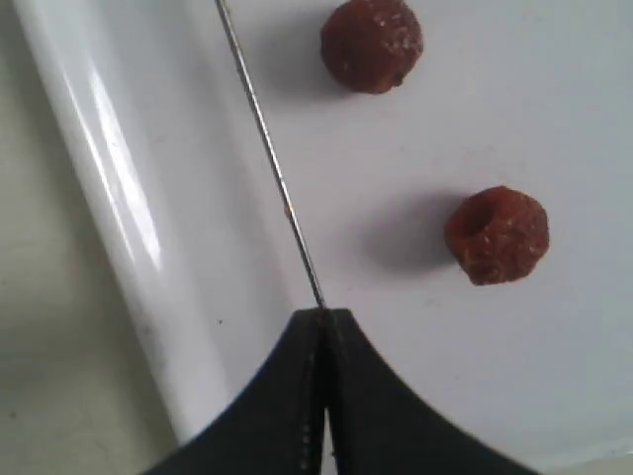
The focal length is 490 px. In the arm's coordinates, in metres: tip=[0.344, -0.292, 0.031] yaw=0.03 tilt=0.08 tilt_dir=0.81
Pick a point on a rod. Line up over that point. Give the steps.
Rod: at (238, 54)
Going straight down, the gripper lands at: (313, 274)
Gap right in the picture ~ -0.022 m
Gap up in the picture ~ 0.068 m
Picture right, in the arm's axes = (cos(yaw), sin(yaw)) = (cos(0.03), sin(0.03)) = (1.000, 0.030)
Picture up, in the arm's axes = (-sin(yaw), cos(yaw)) = (-0.030, 1.000)
Move = gap right * picture right + gap up * picture up = -0.022 * (1.000, 0.030) + 0.068 * (-0.030, 1.000) = (-0.024, 0.067) m
Goal = tip + move = (0.344, -0.292) + (-0.024, 0.067) = (0.320, -0.225) m
Length of the move = sqrt((-0.024)**2 + 0.067**2) = 0.071 m
Lined up before the move (within 0.02 m)? 0.071 >= 0.02, so no
